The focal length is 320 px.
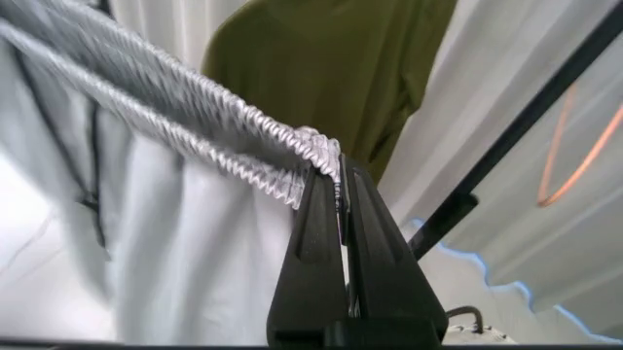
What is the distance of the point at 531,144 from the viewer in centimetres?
96.2

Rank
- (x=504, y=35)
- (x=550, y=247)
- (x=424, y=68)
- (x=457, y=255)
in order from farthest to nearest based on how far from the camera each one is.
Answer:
(x=457, y=255)
(x=550, y=247)
(x=504, y=35)
(x=424, y=68)

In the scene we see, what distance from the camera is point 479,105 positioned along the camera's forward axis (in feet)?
3.141

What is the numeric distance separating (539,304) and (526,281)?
0.451 ft

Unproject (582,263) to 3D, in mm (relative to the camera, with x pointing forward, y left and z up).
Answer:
(1082, -947, -312)

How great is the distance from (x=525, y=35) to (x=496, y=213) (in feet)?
2.057

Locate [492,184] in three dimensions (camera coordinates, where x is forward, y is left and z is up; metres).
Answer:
(1.093, -0.634, -0.033)

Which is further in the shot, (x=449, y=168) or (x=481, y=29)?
(x=449, y=168)

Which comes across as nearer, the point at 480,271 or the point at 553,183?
the point at 553,183

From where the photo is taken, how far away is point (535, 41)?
81.8 cm

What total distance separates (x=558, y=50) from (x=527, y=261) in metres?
0.765

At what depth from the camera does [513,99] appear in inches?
36.63

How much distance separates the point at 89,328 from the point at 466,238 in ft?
4.399

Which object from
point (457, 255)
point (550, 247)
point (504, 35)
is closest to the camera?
point (504, 35)

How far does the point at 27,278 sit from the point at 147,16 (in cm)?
111.7

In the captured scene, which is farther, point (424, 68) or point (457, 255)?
point (457, 255)

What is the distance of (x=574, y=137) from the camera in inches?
35.23

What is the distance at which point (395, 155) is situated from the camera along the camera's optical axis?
1166mm

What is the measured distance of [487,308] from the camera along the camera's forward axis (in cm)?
121.4

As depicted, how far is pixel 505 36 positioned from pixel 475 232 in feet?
2.464

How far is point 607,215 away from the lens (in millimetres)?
951

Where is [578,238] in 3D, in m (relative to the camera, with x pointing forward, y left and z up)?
(1.036, -0.894, -0.214)

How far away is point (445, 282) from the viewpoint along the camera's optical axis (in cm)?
124.8
